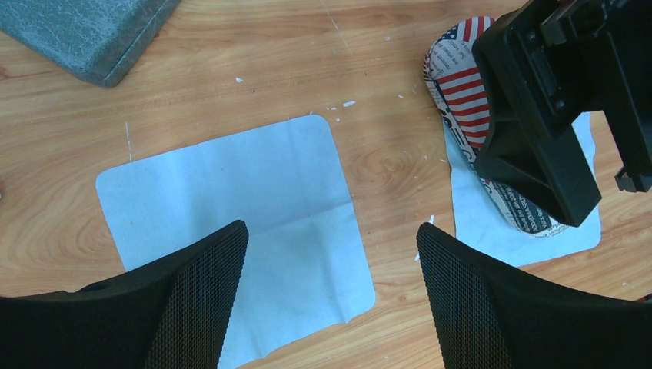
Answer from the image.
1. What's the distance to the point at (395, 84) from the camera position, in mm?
around 227 mm
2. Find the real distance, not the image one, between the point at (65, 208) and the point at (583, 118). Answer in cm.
around 37 cm
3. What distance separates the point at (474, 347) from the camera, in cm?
around 9 cm
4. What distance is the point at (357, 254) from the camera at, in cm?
around 22 cm
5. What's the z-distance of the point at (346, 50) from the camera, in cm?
around 22 cm
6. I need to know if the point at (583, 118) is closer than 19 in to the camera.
yes
